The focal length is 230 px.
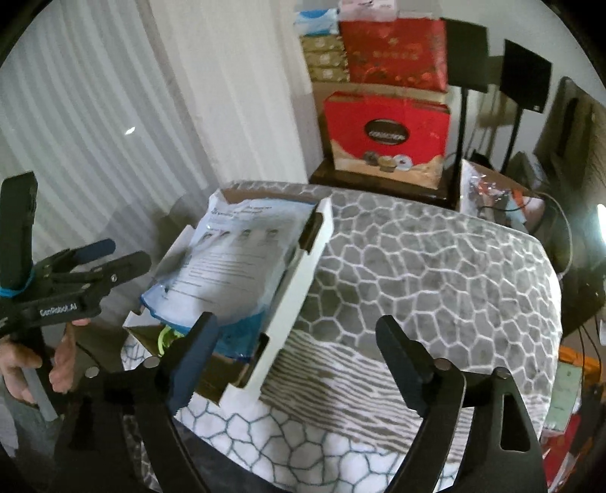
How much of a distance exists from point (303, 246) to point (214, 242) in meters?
0.11

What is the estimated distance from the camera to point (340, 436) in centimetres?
16.9

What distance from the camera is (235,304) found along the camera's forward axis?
0.20 m

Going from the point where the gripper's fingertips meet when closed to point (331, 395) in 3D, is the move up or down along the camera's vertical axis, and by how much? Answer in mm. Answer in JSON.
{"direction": "down", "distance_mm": 106}

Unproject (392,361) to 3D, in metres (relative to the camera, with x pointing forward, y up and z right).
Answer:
(0.084, -0.045, 0.039)

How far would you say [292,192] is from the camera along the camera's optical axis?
38.6 centimetres

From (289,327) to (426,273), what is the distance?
0.575 feet

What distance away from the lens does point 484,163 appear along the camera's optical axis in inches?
25.10

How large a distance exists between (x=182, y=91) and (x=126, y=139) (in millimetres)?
149

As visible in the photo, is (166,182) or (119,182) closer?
(119,182)

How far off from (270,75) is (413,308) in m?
0.50

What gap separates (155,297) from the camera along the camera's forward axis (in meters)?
0.24

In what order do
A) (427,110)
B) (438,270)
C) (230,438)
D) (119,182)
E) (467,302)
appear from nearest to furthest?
(230,438)
(467,302)
(438,270)
(119,182)
(427,110)

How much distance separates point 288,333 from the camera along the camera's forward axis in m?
0.24

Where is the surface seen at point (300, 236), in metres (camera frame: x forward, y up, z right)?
(0.250, 0.017, 0.003)

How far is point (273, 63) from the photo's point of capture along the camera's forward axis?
37.6cm

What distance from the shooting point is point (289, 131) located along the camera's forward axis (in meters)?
0.51

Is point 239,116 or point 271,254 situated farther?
point 239,116

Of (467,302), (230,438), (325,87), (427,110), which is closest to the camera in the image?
(230,438)

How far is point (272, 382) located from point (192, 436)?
0.414ft

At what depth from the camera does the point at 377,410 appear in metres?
0.18

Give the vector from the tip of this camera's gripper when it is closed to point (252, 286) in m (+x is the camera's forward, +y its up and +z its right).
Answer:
(0.080, 0.005, -0.043)

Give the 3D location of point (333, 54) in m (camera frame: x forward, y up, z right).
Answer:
(0.472, 0.554, 0.099)

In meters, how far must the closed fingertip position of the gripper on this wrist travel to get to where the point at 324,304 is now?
0.14

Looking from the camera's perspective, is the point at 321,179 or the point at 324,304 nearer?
the point at 324,304

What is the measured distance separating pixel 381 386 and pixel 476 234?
24.8 cm

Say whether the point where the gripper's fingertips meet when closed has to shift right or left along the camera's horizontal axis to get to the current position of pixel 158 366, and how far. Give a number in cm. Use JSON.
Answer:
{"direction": "left", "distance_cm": 5.1}
